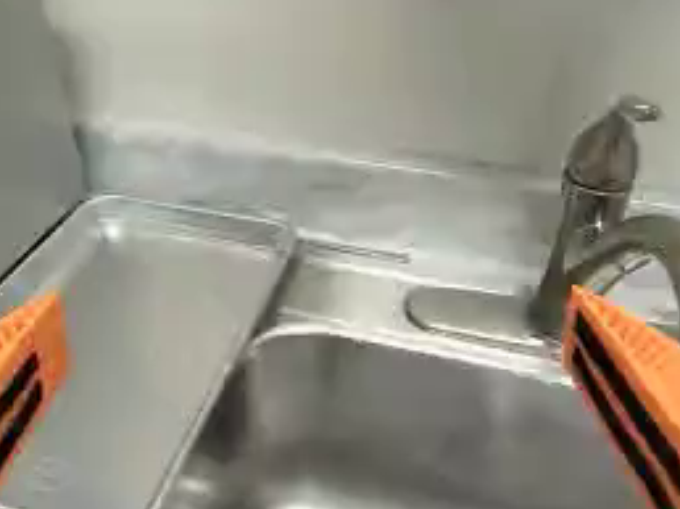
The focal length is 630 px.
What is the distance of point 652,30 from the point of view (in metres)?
0.490

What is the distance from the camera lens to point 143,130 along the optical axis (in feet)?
2.119

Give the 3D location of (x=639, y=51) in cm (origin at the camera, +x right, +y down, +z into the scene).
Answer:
(24.3, -16.6, 50.3)

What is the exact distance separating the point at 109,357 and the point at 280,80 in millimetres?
293

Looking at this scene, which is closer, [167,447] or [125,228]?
[167,447]

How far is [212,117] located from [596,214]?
0.382 m

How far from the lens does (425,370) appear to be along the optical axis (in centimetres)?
55.8

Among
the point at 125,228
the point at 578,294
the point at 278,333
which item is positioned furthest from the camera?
the point at 125,228

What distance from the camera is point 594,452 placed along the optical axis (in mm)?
553

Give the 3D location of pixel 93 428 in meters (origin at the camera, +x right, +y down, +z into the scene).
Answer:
(-0.184, 0.127, 0.480)

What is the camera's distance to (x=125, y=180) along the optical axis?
674 millimetres

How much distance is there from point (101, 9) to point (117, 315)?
0.299m

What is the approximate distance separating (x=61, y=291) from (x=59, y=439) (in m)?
0.162

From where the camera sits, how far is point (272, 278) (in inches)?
23.26

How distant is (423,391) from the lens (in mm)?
569

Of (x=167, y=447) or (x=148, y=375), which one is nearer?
(x=167, y=447)

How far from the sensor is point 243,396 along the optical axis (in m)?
0.539

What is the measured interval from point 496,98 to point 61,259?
44.1cm

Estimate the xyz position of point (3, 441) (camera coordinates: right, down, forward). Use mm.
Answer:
(-79, 43, 150)

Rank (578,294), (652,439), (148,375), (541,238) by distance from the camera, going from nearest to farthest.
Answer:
(652,439) → (578,294) → (148,375) → (541,238)

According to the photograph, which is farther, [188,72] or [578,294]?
[188,72]

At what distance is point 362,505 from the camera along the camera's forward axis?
0.638 metres

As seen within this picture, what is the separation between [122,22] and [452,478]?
535 millimetres
